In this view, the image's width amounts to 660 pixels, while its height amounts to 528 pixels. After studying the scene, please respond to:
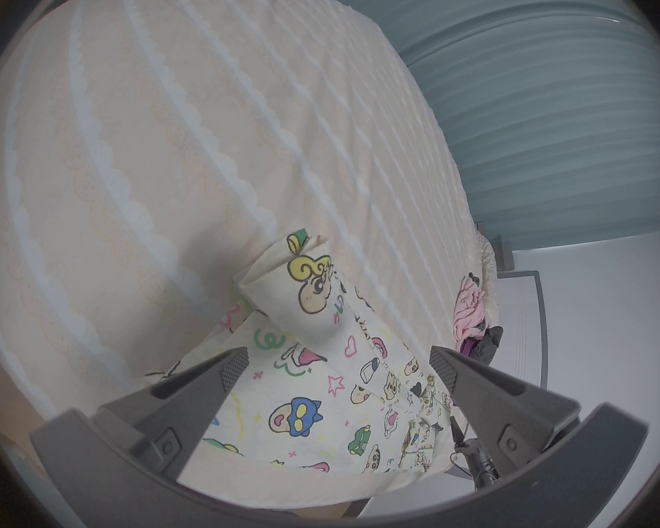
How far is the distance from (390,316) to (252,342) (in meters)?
0.208

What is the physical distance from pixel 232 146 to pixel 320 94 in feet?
0.566

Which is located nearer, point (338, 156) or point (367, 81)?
point (338, 156)

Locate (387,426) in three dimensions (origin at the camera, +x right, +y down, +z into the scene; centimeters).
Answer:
(8.6, 25.2, 23.5)

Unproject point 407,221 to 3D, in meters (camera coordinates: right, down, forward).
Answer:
(0.147, -0.080, 0.343)

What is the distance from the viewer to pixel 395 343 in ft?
0.865

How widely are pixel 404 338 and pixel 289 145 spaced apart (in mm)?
320

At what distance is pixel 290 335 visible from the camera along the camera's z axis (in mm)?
130

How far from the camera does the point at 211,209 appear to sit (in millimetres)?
128

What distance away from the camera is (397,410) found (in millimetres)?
254

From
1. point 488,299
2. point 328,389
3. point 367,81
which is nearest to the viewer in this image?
point 328,389

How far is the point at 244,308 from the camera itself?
13.7 cm

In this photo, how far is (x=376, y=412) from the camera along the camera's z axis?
0.710 ft

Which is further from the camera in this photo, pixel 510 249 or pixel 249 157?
pixel 510 249

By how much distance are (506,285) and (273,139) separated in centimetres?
179.6

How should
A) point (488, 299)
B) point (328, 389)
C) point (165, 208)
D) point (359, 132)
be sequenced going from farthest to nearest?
point (488, 299)
point (359, 132)
point (328, 389)
point (165, 208)

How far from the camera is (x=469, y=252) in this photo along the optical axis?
0.797m

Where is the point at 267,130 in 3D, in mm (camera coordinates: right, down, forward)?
(-63, -132, 162)

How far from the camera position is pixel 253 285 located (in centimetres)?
11.7

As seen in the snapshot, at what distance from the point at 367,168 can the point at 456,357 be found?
10.72 inches

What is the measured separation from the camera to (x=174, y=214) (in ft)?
0.361

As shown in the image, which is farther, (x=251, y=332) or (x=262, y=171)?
(x=262, y=171)

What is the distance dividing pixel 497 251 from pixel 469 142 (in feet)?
3.161
